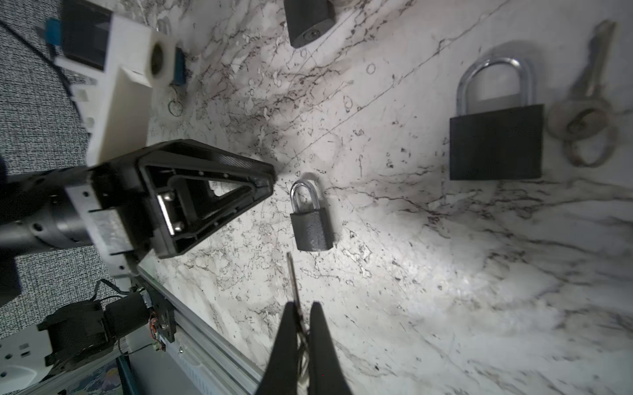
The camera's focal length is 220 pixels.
Prompt: Give the true size of the small padlock at (495, 150) along its longest axis. Use millimeters. A rough figure will do. Tell me briefly.
Response: Lengthwise, the small padlock at (495, 150) comes in at around 50 mm.

Prompt: I'd like to know the distance between the key at (568, 125) and the small padlock at (495, 150). Use millimeters. A rough figure will do. Tell me briefly.
Response: The key at (568, 125) and the small padlock at (495, 150) are 25 mm apart.

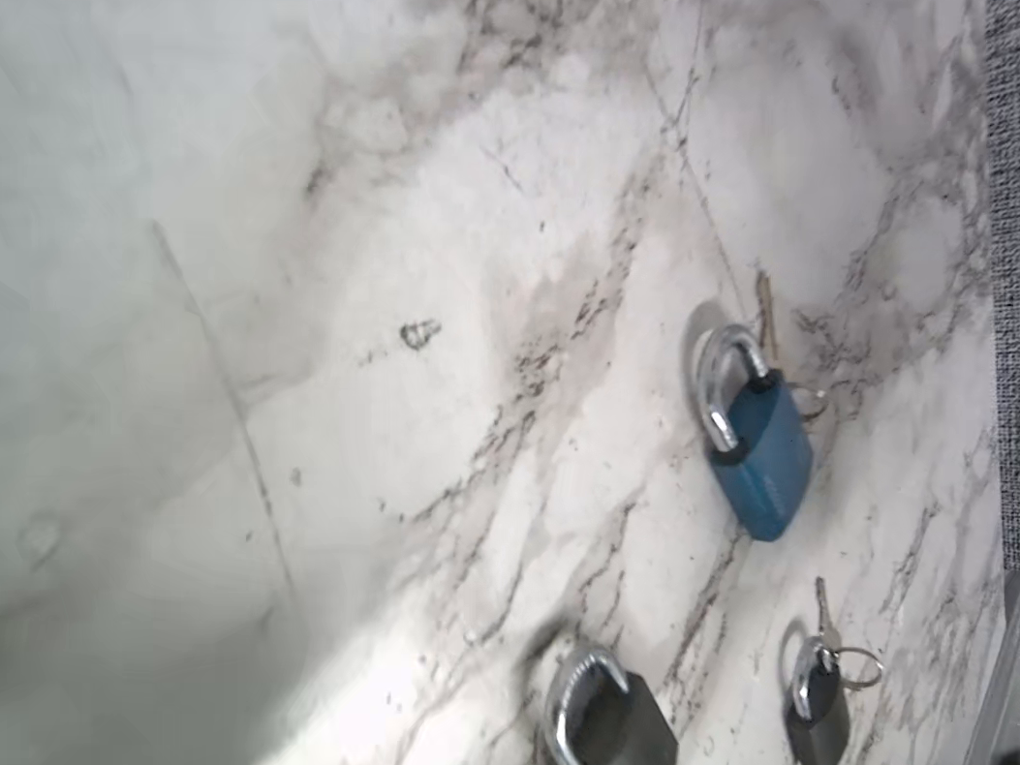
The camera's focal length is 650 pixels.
Prompt: Give the true size of the small blue padlock at (756, 431) along its longest axis. Use millimeters. A rough figure will do. Tell me briefly.
Response: Lengthwise, the small blue padlock at (756, 431) comes in at around 62 mm.

Prompt: I'd like to know the distance between the small blue padlock at (756, 431) and the small black padlock at (814, 697). Use millimeters. A rough figure will do. Tell me briefly.
Response: The small blue padlock at (756, 431) and the small black padlock at (814, 697) are 115 mm apart.

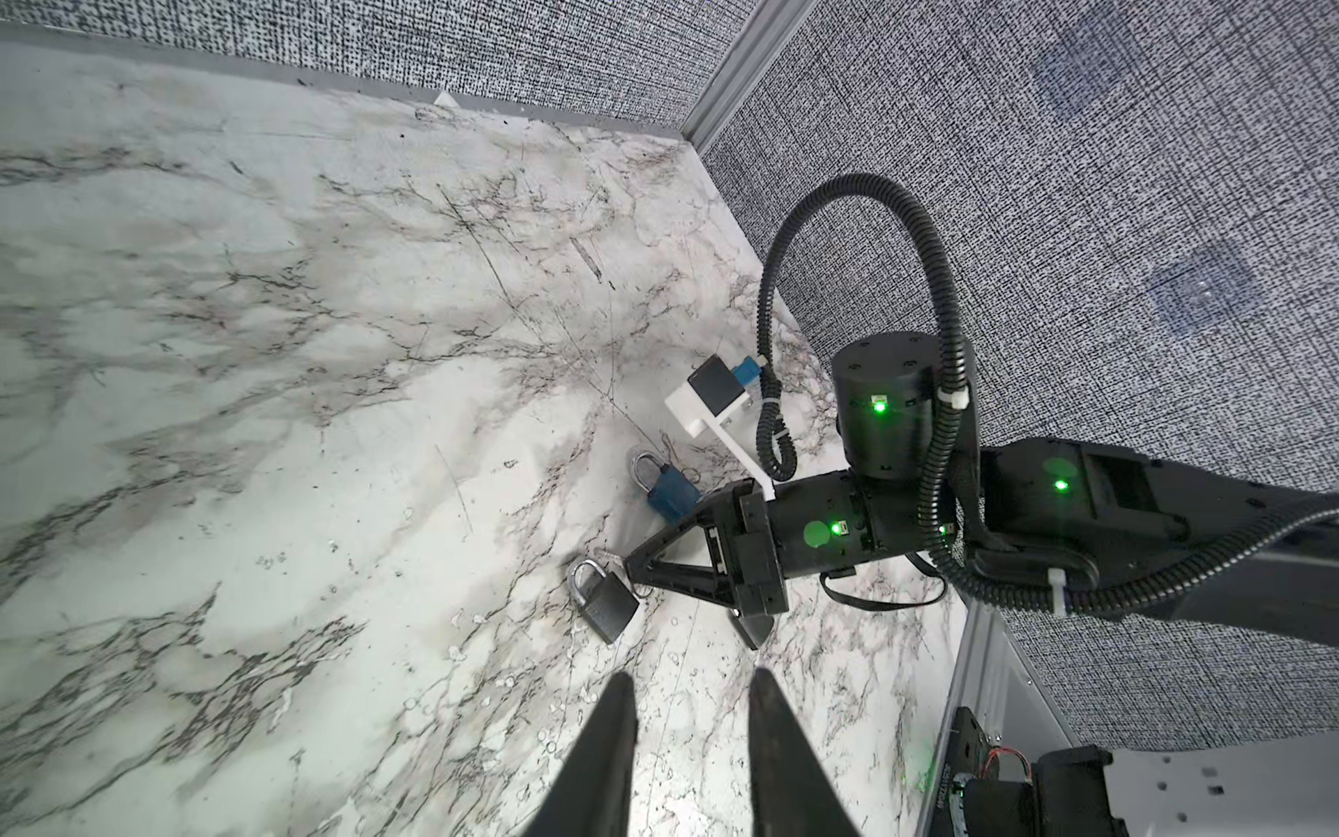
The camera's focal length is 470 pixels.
Prompt: Give the true size of the dark grey padlock at (607, 602) along its longest axis. Use millimeters. A rough figure will do. Tell me briefly.
Response: Lengthwise, the dark grey padlock at (607, 602) comes in at around 51 mm.

Prompt: I'd like to know the distance between the dark grey padlock at (607, 602) and the blue padlock at (671, 495). Use millimeters. A rough figure will do. Tell me briefly.
Response: The dark grey padlock at (607, 602) and the blue padlock at (671, 495) are 94 mm apart.

